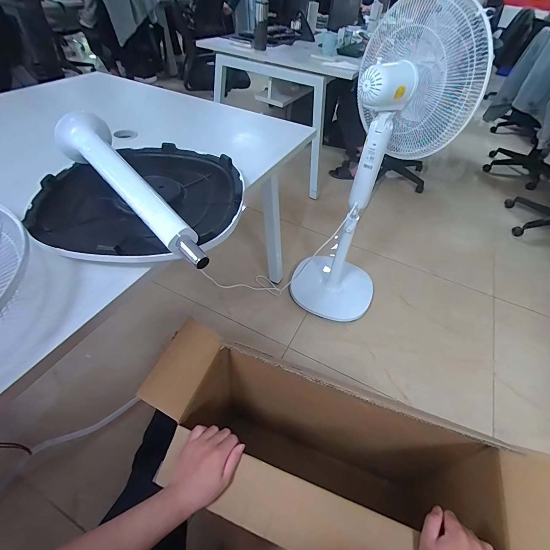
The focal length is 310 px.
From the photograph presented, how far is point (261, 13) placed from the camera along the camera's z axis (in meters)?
1.698

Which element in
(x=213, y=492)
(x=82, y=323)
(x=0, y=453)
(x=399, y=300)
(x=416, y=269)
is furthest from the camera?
(x=416, y=269)

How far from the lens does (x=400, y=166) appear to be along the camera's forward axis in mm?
2273

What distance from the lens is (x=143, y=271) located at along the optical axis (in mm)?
508

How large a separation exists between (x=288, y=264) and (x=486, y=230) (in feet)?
4.451

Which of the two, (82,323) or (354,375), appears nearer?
(82,323)

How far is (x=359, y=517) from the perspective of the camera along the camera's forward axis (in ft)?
1.738

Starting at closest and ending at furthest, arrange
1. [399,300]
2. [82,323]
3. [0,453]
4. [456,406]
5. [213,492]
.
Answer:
[82,323] < [213,492] < [0,453] < [456,406] < [399,300]

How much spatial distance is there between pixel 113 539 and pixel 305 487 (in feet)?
1.013

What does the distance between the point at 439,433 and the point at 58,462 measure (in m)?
1.128

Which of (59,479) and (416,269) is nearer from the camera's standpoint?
(59,479)

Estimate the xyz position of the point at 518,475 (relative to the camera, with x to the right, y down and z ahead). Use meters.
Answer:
(0.447, 0.368, 0.568)

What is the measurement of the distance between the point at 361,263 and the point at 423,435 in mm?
918

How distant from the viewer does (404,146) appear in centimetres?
104.1

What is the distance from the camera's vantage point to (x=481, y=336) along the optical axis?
4.600ft

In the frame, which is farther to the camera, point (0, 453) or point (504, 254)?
point (504, 254)

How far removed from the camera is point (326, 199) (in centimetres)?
230.4

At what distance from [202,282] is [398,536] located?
3.567 ft

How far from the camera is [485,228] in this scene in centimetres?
207.7

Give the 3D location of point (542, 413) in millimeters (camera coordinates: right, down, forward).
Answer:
(1020, 527, 1182)

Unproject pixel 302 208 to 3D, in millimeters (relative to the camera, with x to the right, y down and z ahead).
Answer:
(192, -463, 2160)

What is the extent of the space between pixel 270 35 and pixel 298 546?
266.7cm

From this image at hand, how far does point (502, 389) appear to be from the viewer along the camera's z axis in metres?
1.228
